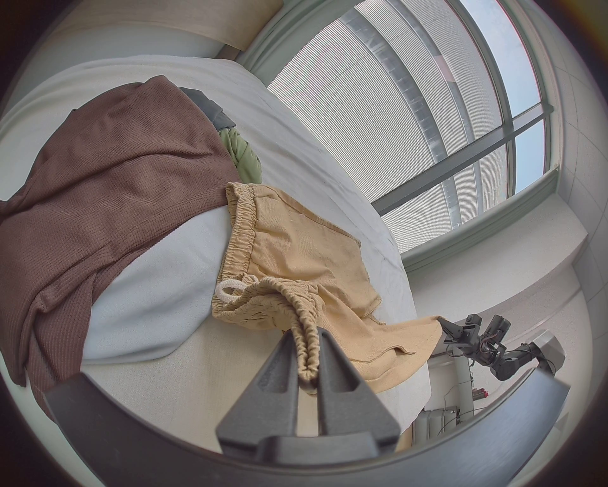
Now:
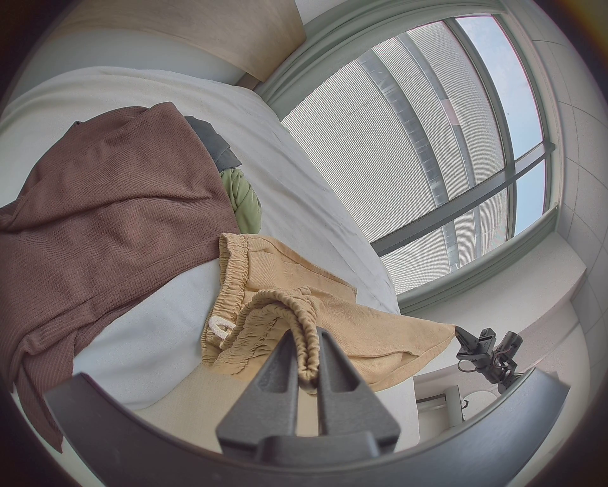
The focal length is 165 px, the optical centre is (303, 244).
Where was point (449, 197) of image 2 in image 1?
[448, 154]
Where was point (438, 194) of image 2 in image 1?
[438, 153]
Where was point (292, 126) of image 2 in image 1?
[278, 92]
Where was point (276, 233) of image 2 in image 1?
[277, 186]
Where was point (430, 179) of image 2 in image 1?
[428, 138]
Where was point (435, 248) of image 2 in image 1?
[436, 205]
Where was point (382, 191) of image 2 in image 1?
[378, 149]
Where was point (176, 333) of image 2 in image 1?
[194, 271]
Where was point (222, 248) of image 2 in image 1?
[230, 196]
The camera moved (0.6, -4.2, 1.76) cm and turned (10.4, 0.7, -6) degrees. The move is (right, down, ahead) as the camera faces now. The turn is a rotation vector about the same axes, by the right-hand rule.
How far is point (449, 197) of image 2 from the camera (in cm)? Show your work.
In image 1: (448, 154)
Lens distortion: too large to triangulate
Estimated depth ≈ 113.2 cm
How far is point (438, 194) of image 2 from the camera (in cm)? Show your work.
In image 1: (438, 153)
Lens distortion: too large to triangulate
Estimated depth ≈ 113.9 cm
